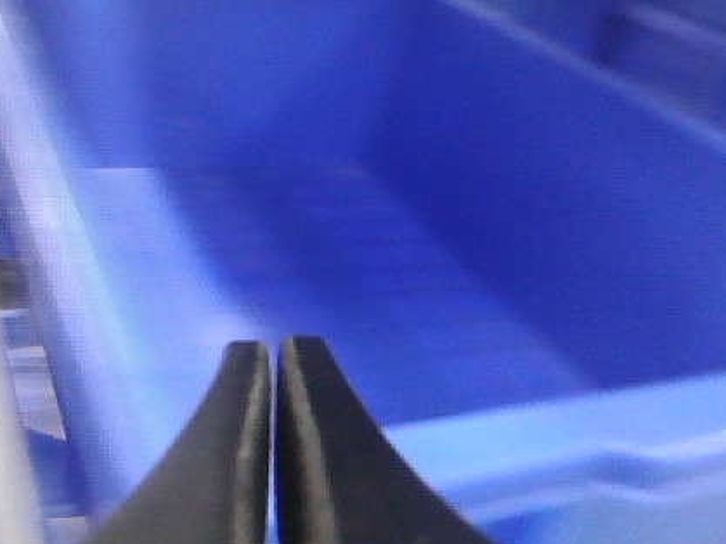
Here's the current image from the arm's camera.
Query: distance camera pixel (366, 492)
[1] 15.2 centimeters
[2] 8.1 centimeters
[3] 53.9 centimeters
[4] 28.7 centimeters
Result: [2]
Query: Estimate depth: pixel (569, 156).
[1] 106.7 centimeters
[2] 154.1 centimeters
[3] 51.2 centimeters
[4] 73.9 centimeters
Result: [3]
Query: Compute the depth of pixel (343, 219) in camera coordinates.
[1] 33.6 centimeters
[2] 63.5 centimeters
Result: [2]
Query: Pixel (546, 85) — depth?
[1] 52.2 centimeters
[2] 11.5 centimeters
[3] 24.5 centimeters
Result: [1]
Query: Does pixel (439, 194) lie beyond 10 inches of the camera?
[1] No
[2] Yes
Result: [2]
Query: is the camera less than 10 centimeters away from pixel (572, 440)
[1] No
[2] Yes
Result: [1]
